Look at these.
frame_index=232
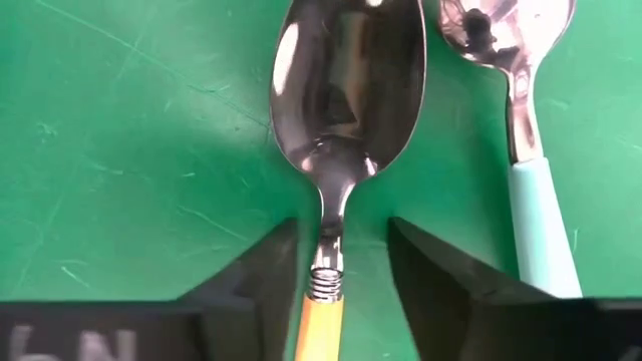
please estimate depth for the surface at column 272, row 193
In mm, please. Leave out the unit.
104

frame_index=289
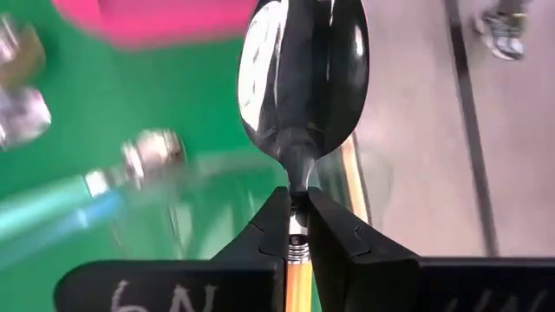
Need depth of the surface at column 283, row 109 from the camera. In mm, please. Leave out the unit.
99

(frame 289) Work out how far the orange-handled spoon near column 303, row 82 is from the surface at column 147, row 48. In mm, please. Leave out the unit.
215

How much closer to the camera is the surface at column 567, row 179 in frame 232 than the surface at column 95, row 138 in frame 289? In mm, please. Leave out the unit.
142

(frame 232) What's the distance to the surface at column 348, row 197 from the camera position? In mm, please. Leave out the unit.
105

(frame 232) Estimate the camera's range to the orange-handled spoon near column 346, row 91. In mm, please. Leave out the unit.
86

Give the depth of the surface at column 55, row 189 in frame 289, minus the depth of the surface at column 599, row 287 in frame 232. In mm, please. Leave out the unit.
123

